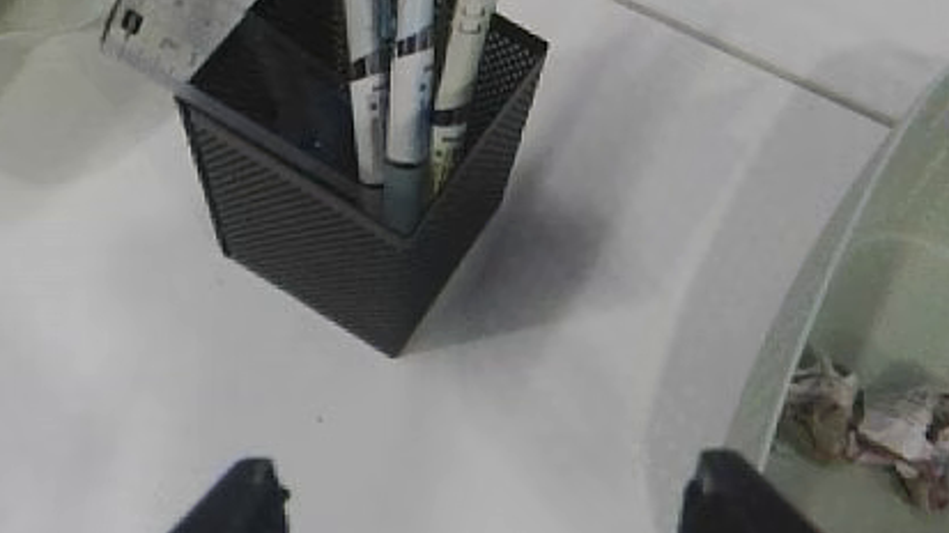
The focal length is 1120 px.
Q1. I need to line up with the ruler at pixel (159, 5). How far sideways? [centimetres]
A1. Left: 7.3 centimetres

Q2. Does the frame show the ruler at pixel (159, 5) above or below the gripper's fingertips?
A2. Above

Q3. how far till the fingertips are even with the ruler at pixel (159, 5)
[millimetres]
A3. 174 millimetres

